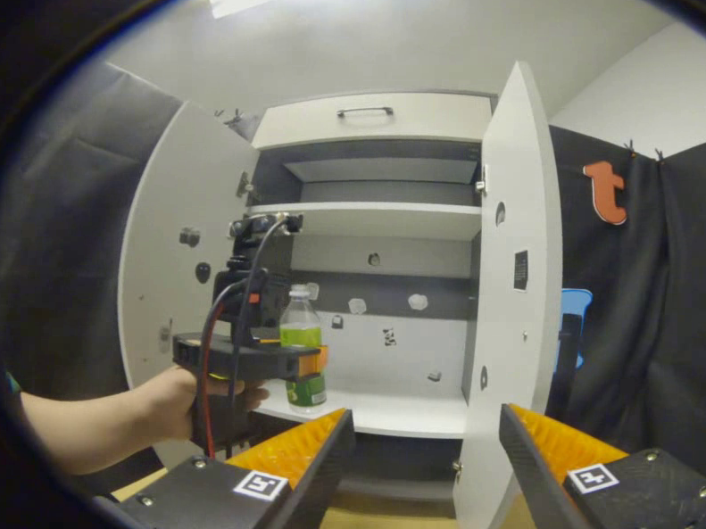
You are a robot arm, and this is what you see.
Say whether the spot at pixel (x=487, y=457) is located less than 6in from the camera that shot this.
No.
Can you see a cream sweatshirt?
No.
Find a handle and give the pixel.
(x=366, y=110)
